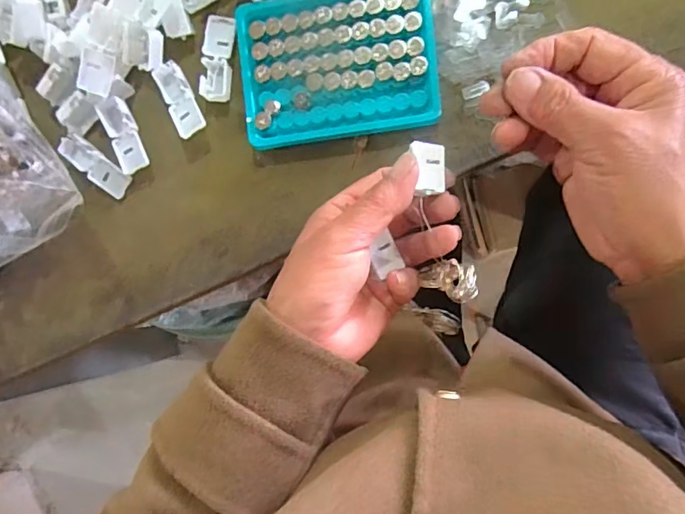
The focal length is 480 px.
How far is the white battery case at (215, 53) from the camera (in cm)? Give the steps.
Opposite edges: (220, 15), (213, 102)
Real size ≈ 6.0 cm
Size in pixels = √((220 - 213)² + (102 - 15)²) = 87 px
Distance from the camera = focal length × real size / size in pixels = 480 × 6.0 / 87 = 33.1 cm
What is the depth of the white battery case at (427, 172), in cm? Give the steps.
Opposite edges: (421, 141), (428, 196)
Real size ≈ 3.0 cm
Size in pixels = √((428 - 421)² + (196 - 141)²) = 55 px
Distance from the camera = focal length × real size / size in pixels = 480 × 3.0 / 55 = 26.2 cm
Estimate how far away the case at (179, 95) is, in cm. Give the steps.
Opposite edges: (163, 63), (195, 134)
Real size ≈ 5.5 cm
Size in pixels = √((195 - 163)² + (134 - 63)²) = 78 px
Distance from the camera = focal length × real size / size in pixels = 480 × 5.5 / 78 = 33.8 cm
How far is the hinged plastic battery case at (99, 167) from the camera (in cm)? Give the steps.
Opposite edges: (61, 138), (126, 192)
Real size ≈ 6.1 cm
Size in pixels = √((126 - 61)² + (192 - 138)²) = 85 px
Distance from the camera = focal length × real size / size in pixels = 480 × 6.1 / 85 = 34.4 cm
